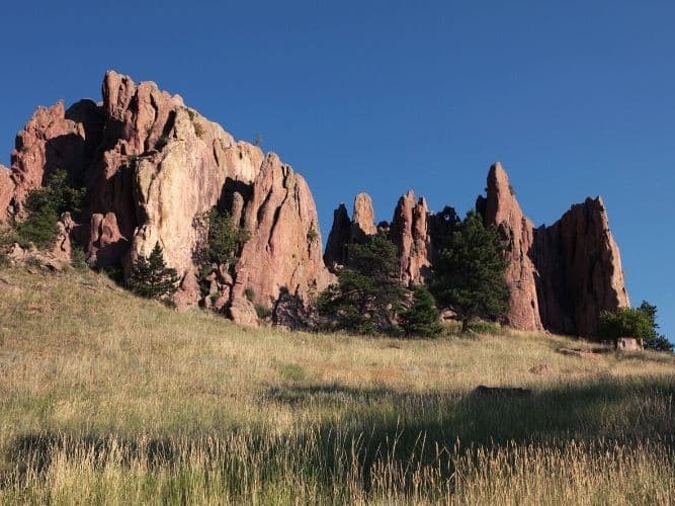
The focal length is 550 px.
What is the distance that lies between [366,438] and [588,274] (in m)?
66.1

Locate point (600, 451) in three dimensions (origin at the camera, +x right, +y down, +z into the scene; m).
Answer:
(3.07, 2.32, 6.46)

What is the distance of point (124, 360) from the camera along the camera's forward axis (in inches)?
740

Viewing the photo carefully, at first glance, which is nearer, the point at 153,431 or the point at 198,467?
the point at 198,467

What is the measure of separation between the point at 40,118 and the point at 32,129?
6.47 ft

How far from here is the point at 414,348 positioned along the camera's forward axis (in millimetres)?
29660

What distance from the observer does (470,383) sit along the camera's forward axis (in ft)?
56.0

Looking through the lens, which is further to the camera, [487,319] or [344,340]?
[487,319]

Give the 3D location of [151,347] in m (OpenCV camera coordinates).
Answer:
(-7.37, 3.75, 21.77)

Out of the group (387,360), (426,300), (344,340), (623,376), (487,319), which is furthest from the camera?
(487,319)

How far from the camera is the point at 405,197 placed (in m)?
77.0

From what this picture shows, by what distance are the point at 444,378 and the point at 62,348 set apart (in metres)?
13.8

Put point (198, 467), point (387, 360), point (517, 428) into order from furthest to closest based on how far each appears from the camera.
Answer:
point (387, 360), point (517, 428), point (198, 467)

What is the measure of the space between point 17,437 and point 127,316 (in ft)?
65.6

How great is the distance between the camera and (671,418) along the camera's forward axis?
908 cm

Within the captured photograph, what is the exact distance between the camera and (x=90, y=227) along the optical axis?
48.9m

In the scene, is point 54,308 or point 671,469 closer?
point 671,469

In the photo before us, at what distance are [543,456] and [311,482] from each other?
2.94 metres

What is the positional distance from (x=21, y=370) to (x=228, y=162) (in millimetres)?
49473

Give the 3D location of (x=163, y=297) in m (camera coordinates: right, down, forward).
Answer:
(-13.47, 3.41, 42.58)

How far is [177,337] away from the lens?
2436cm

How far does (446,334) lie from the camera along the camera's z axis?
1701 inches

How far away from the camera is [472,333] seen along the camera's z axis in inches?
1690
